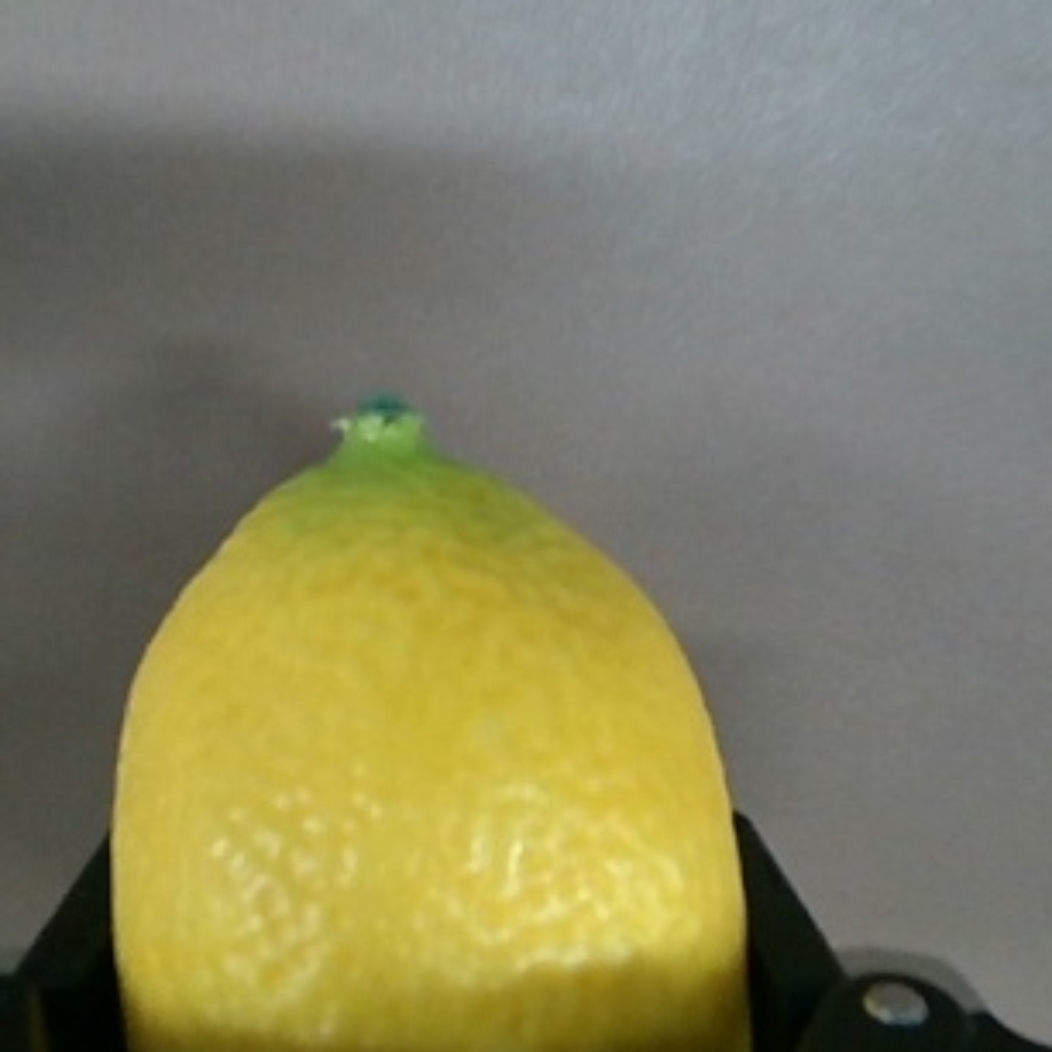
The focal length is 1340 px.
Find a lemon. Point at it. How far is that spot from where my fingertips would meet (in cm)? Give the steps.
Where the fingertips would meet: at (443, 857), depth ≈ 16.4 cm
Lemon: at (428, 899), depth ≈ 10.2 cm
Ahead = object depth - fingertip depth = 10.2 - 16.4 = -6.2 cm
Right of the fingertips ≈ 0.3 cm
Down from the fingertips ≈ -1.9 cm
Distance = sqrt(ahead^2 + right^2 + down^2) = sqrt((-6.2)^2 + 0.3^2 + (-1.9)^2) = 6.5 cm
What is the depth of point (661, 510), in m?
0.20
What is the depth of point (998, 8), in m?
0.19
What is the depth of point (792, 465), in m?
0.20
